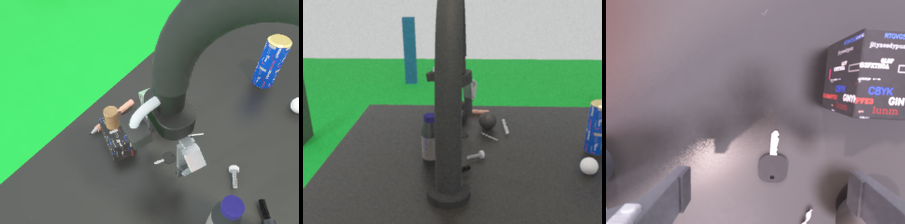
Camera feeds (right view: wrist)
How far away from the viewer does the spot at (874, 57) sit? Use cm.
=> Roughly 10.3 centimetres.
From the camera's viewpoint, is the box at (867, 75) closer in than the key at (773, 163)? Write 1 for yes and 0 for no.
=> 1
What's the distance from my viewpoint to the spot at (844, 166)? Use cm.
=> 16.8 centimetres, roughly.
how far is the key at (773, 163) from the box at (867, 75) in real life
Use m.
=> roughly 0.101 metres
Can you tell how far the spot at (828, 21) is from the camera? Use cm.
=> 14.9 centimetres or so.
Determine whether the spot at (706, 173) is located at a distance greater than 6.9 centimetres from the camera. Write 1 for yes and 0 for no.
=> 1
